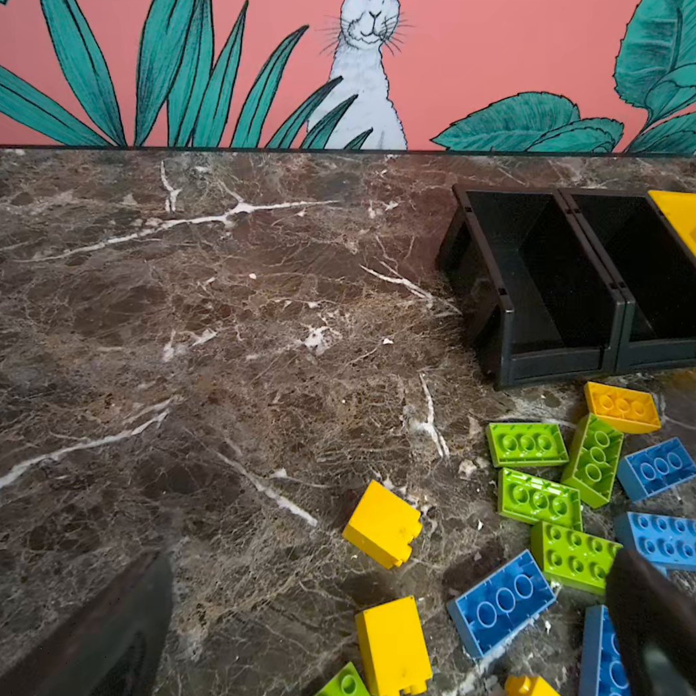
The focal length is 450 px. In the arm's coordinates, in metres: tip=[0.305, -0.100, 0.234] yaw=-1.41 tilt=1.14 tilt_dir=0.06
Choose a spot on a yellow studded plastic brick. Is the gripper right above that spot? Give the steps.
Yellow studded plastic brick: pixel (386, 526)
Going straight down, the gripper lands at: (297, 653)
Error right in the picture ≈ 0.047 m
Error up in the picture ≈ 0.061 m
Picture right, in the arm's axes = (cos(yaw), sin(yaw)) = (cos(-1.41), sin(-1.41)) = (0.160, -0.987)
Picture up, in the arm's axes = (-sin(yaw), cos(yaw)) = (0.987, 0.160)
Move = error right * picture right + error up * picture up = 0.047 * (0.160, -0.987) + 0.061 * (0.987, 0.160) = (0.068, -0.037) m
Target = tip + move = (0.305, -0.100) + (0.068, -0.037) = (0.373, -0.137) m
Distance to move = sqrt(0.068^2 + (-0.037)^2) = 0.077 m
Lined up (within 0.02 m)? 0.077 >= 0.02, so no
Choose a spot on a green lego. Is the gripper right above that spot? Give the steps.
Green lego: pixel (536, 499)
Going straight down, the gripper lands at: (297, 653)
Error right in the picture ≈ 0.175 m
Error up in the picture ≈ 0.092 m
Picture right, in the arm's axes = (cos(yaw), sin(yaw)) = (cos(-1.41), sin(-1.41)) = (0.160, -0.987)
Picture up, in the arm's axes = (-sin(yaw), cos(yaw)) = (0.987, 0.160)
Move = error right * picture right + error up * picture up = 0.175 * (0.160, -0.987) + 0.092 * (0.987, 0.160) = (0.119, -0.158) m
Target = tip + move = (0.305, -0.100) + (0.119, -0.158) = (0.424, -0.258) m
Distance to move = sqrt(0.119^2 + (-0.158)^2) = 0.198 m
Lined up (within 0.02 m)? 0.198 >= 0.02, so no
